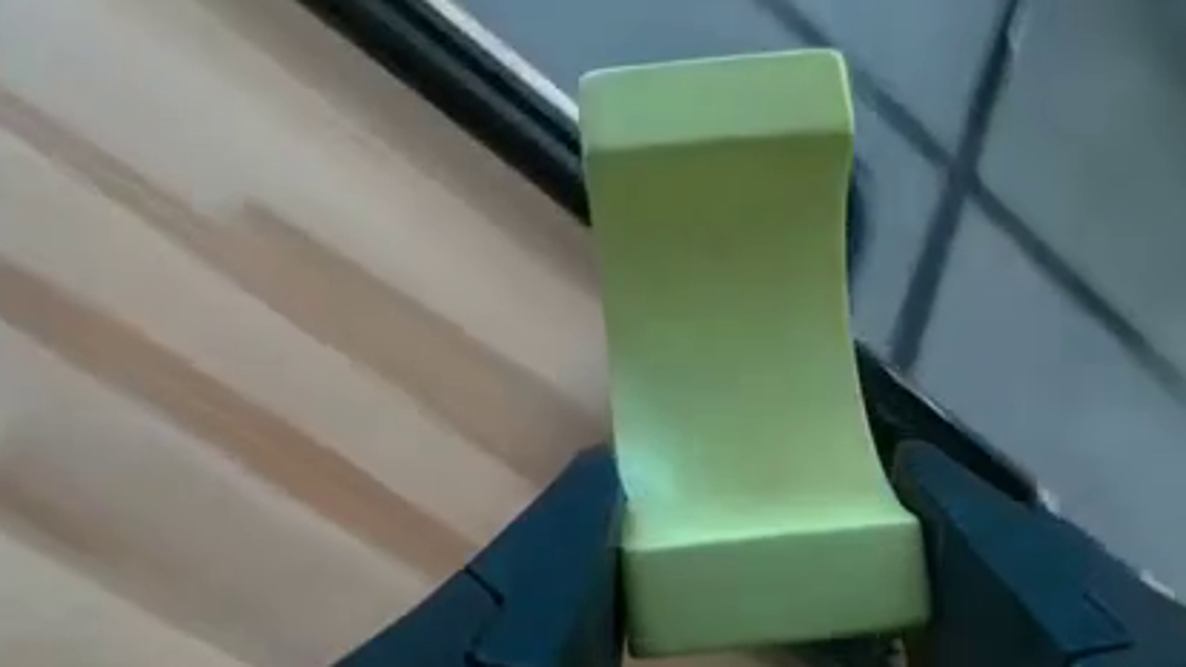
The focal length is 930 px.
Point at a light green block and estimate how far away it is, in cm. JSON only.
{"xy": [731, 344], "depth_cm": 10.7}
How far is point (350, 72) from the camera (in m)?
0.32
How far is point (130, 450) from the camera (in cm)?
24.9
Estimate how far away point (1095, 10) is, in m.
2.57
